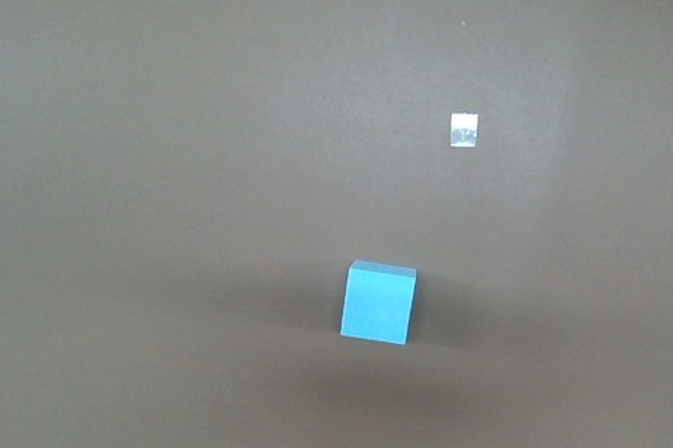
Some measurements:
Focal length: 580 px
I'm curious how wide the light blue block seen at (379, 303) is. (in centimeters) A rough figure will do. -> 6 cm
